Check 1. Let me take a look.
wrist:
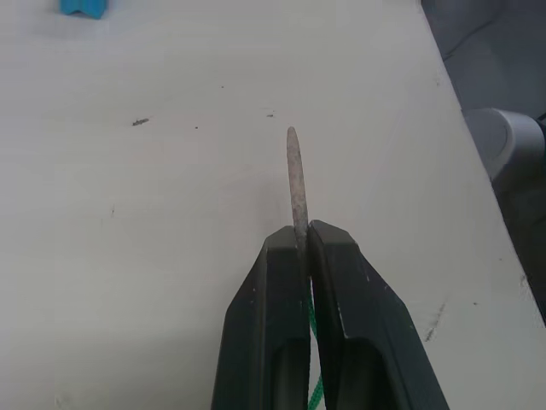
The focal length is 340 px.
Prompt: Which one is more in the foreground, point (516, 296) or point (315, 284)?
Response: Point (315, 284)

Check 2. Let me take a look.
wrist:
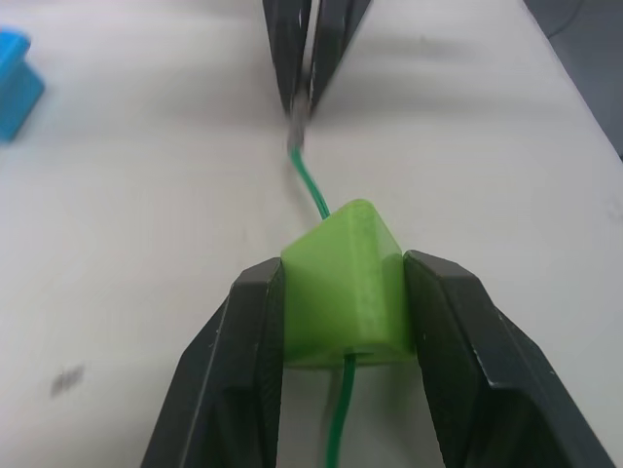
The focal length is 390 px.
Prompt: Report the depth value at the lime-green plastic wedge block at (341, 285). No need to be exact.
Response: 8 centimetres

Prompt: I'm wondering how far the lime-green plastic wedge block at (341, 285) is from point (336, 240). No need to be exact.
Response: 1 centimetre

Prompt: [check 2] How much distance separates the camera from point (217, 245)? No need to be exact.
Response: 11 centimetres

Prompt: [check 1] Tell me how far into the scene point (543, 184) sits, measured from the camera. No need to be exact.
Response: 29 centimetres

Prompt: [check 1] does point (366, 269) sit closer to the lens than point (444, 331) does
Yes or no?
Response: Yes

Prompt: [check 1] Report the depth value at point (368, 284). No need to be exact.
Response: 7 centimetres

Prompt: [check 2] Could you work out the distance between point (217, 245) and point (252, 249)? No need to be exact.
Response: 1 centimetre

